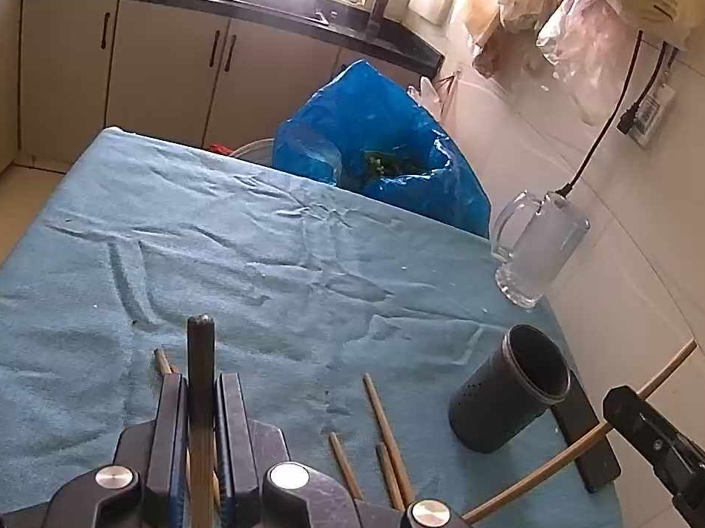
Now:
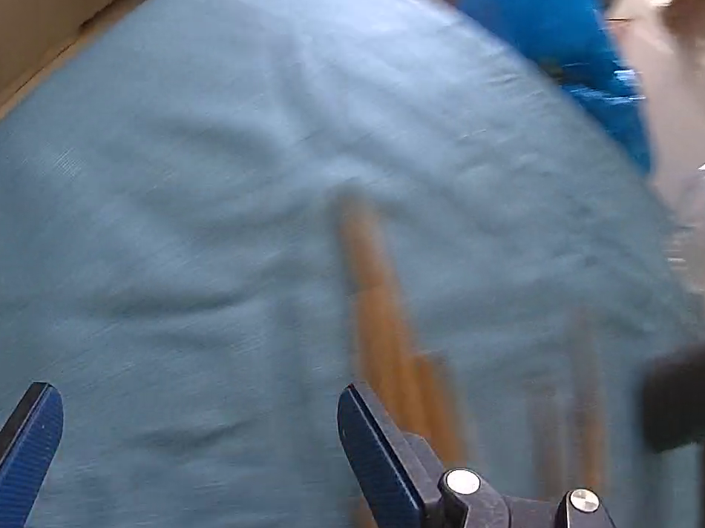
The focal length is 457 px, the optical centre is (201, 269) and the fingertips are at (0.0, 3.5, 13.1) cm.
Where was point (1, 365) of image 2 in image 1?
out of view
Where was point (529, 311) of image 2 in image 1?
[319, 390]
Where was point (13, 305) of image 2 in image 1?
out of view
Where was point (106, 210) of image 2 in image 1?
[22, 395]
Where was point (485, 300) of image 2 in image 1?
[278, 392]
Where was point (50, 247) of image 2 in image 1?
out of view
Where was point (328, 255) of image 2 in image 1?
[154, 395]
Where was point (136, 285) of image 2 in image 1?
[47, 434]
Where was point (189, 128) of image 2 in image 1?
[58, 337]
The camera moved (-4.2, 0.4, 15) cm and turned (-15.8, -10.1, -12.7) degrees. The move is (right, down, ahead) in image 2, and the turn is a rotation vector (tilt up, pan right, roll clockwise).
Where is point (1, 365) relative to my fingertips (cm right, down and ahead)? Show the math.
Same point in image 1: out of view, so can't triangulate
Depth by eye: about 15.0 cm
Right of the camera: about -7.2 cm
Down from the camera: about 3.5 cm
From the fingertips = (right, down, depth) - fingertips = (-7.2, 3.5, 15.0) - (0.0, 3.5, 13.1) = (-7.2, 0.0, 1.9) cm
Between the fingers? no
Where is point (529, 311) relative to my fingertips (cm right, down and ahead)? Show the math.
Same point in image 1: (319, 390)
Lens distortion: too large to triangulate
Depth by eye: about 21.5 cm
Right of the camera: about 19.1 cm
Down from the camera: about 2.4 cm
From the fingertips = (right, down, depth) - fingertips = (19.1, 2.4, 21.5) - (0.0, 3.5, 13.1) = (19.1, -1.1, 8.4) cm
Between the fingers? no
